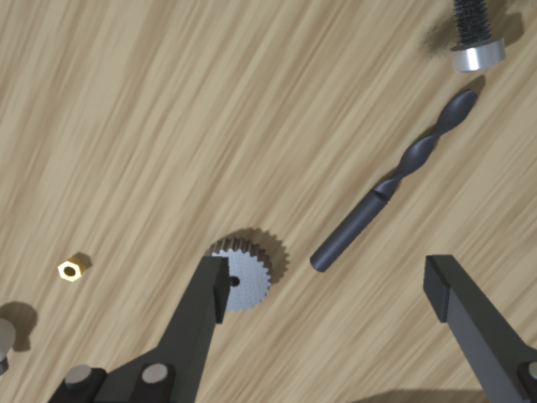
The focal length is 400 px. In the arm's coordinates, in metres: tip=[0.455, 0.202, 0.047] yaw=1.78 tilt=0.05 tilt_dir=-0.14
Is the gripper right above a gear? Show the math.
Gear: at (247, 269)
Going straight down, the gripper lands at: (313, 154)
Offset right in the picture ≈ -0.041 m
Offset up in the picture ≈ -0.069 m
Picture right, in the arm's axes = (cos(yaw), sin(yaw)) = (cos(1.78), sin(1.78)) = (-0.208, 0.978)
Picture up, in the arm's axes = (-sin(yaw), cos(yaw)) = (-0.978, -0.208)
Move = offset right × picture right + offset up × picture up = -0.041 × (-0.208, 0.978) + (-0.069) × (-0.978, -0.208) = (0.076, -0.026) m
Goal = tip + move = (0.455, 0.202) + (0.076, -0.026) = (0.531, 0.176) m
Distance to move = √(0.076² + (-0.026)²) = 0.080 m
Lined up (within 0.02 m)? 0.080 ≥ 0.02, so no
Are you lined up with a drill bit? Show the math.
Drill bit: at (389, 185)
Going straight down, the gripper lands at: (313, 154)
Offset right in the picture ≈ 0.043 m
Offset up in the picture ≈ -0.015 m
Picture right, in the arm's axes = (cos(yaw), sin(yaw)) = (cos(1.78), sin(1.78)) = (-0.208, 0.978)
Picture up, in the arm's axes = (-sin(yaw), cos(yaw)) = (-0.978, -0.208)
Move = offset right × picture right + offset up × picture up = 0.043 × (-0.208, 0.978) + (-0.015) × (-0.978, -0.208) = (0.006, 0.045) m
Goal = tip + move = (0.455, 0.202) + (0.006, 0.045) = (0.461, 0.247) m
Distance to move = √(0.006² + 0.045²) = 0.045 m
Lined up (within 0.02 m)? 0.045 ≥ 0.02, so no
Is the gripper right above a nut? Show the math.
Nut: at (69, 271)
Going straight down, the gripper lands at: (313, 154)
Offset right in the picture ≈ -0.160 m
Offset up in the picture ≈ -0.080 m
Picture right, in the arm's axes = (cos(yaw), sin(yaw)) = (cos(1.78), sin(1.78)) = (-0.208, 0.978)
Picture up, in the arm's axes = (-sin(yaw), cos(yaw)) = (-0.978, -0.208)
Move = offset right × picture right + offset up × picture up = -0.160 × (-0.208, 0.978) + (-0.080) × (-0.978, -0.208) = (0.112, -0.140) m
Goal = tip + move = (0.455, 0.202) + (0.112, -0.140) = (0.567, 0.062) m
Distance to move = √(0.112² + (-0.140)²) = 0.179 m
Lined up (within 0.02 m)? 0.179 ≥ 0.02, so no
